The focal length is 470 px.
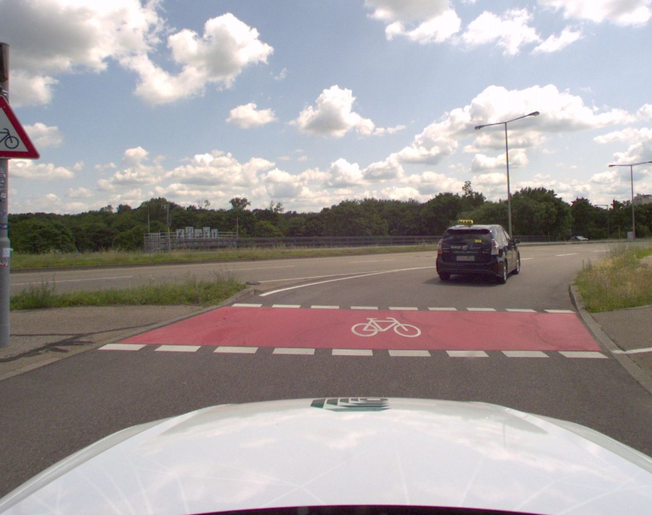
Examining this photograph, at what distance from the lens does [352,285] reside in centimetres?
1177

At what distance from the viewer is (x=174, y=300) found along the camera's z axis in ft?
29.4

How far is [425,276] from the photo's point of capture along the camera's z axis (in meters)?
14.0

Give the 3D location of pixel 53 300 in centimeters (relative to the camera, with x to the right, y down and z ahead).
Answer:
(-453, 68, 816)

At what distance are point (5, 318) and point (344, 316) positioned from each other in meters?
5.05

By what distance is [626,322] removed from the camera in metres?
7.28

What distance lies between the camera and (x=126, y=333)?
21.9 ft

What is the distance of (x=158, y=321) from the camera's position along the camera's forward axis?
735cm

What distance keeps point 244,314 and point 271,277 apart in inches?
218

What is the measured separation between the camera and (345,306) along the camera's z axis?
8795mm

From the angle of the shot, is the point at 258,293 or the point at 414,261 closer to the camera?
the point at 258,293

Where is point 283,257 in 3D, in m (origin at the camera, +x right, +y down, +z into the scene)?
(-1.88, -0.04, 21.87)

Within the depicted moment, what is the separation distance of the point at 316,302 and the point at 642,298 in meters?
6.26

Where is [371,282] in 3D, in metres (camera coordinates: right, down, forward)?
(1.22, 0.62, 12.29)

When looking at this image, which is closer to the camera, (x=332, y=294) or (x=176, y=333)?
(x=176, y=333)

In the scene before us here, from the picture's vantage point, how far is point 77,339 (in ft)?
20.6

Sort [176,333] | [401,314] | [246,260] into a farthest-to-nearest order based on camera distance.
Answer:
[246,260] → [401,314] → [176,333]

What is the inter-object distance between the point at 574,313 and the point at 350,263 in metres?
11.4

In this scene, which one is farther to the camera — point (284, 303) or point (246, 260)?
point (246, 260)

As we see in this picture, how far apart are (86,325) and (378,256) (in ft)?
57.8

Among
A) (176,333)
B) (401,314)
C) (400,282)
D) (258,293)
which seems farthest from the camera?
(400,282)

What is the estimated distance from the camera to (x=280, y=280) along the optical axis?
41.8 ft

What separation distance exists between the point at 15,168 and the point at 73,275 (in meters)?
9.46
